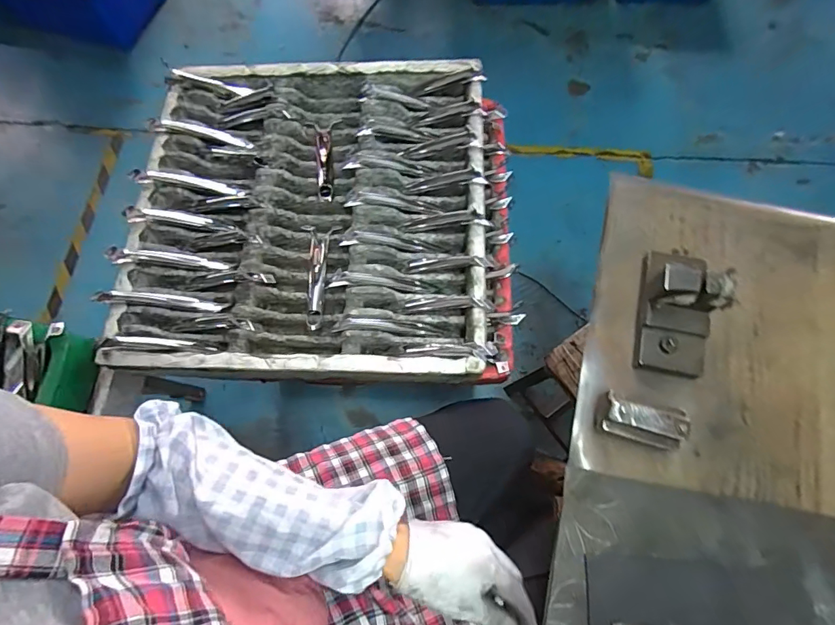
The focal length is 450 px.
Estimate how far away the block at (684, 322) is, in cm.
45.7
